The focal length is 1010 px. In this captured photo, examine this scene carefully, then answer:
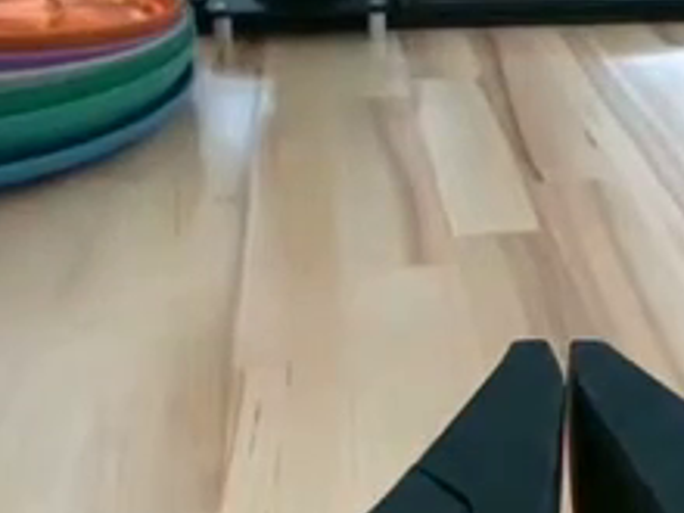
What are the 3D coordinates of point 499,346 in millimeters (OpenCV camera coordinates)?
(62, 35, 387)

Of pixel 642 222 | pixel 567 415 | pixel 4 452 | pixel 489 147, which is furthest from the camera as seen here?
pixel 489 147

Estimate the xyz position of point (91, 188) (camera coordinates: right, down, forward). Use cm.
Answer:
(-12.1, -3.5, 52.0)

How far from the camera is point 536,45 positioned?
2.254 feet

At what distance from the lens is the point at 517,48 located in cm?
68.2

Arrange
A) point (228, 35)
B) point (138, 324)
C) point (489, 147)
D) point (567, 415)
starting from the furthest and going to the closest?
point (228, 35)
point (489, 147)
point (138, 324)
point (567, 415)

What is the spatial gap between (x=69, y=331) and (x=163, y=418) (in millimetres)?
71

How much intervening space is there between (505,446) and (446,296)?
0.34 m

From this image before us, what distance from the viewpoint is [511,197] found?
1.622ft

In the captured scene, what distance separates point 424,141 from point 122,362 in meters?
0.23

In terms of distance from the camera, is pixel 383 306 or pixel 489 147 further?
pixel 489 147

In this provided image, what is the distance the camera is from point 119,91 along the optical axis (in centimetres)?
53.2

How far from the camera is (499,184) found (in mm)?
505

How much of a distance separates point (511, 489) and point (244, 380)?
1.031 ft

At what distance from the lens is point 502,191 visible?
50.2 centimetres

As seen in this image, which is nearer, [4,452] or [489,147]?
[4,452]

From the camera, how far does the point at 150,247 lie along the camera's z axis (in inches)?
18.41

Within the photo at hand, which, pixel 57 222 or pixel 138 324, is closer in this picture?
pixel 138 324

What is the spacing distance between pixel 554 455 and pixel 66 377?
33.1cm

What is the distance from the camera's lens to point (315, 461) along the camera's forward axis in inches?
13.35

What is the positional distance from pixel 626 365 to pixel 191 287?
354 mm

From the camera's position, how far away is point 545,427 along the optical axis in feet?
0.27

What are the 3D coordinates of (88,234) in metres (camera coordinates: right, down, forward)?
(-0.113, -0.011, 0.479)
